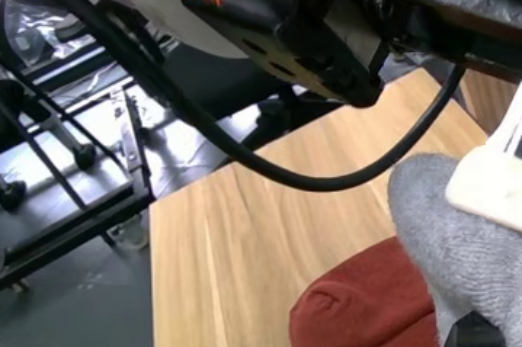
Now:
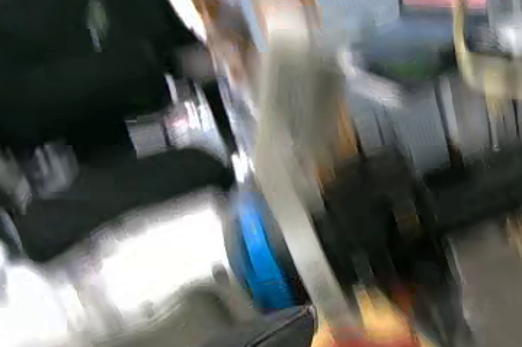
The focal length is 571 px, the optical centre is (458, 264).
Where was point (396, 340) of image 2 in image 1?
out of view
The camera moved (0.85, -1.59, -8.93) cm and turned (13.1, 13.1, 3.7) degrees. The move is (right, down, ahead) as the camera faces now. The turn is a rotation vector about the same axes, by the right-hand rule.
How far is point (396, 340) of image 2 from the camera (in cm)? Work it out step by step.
In image 1: out of view, so can't triangulate
Depth ≈ 48.8 cm
